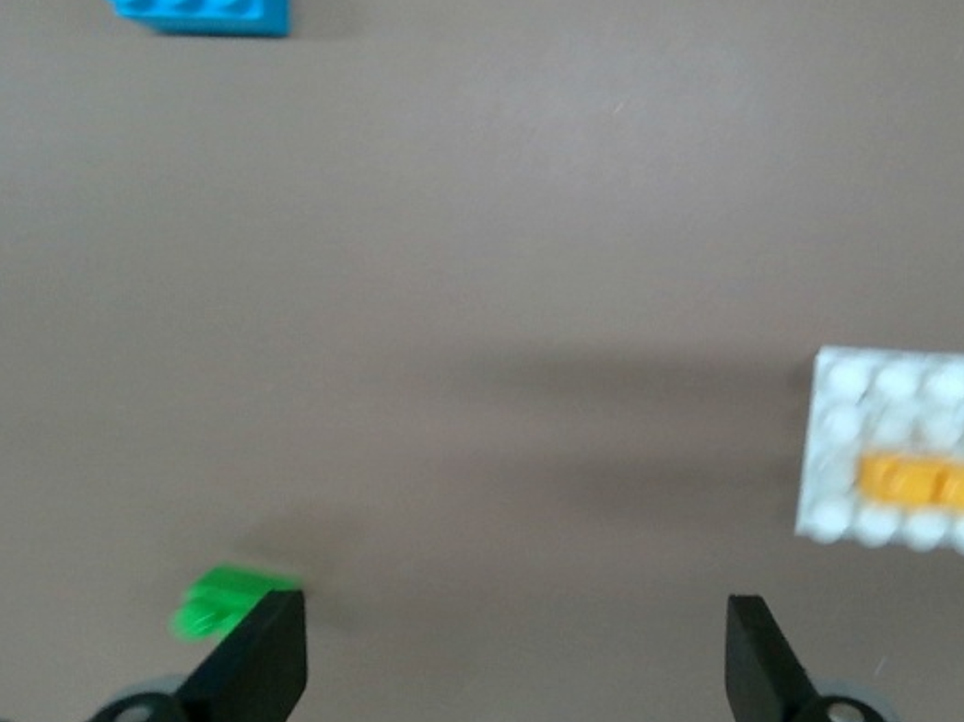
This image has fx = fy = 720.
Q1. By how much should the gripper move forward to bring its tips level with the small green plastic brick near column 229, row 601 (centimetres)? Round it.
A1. 33

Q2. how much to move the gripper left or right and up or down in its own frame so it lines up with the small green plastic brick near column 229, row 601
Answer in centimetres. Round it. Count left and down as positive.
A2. [+23, +15]

